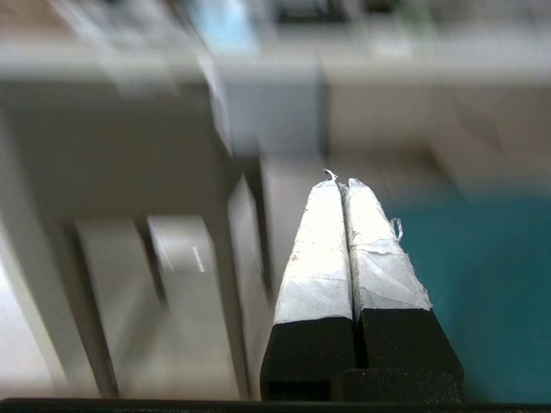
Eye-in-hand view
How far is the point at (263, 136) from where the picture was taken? 2.47 metres
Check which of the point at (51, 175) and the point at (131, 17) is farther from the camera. The point at (131, 17)
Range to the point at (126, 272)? 1.42 metres
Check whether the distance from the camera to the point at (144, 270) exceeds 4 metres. No
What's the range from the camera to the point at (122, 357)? 1.14 metres
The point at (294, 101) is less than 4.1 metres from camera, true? Yes
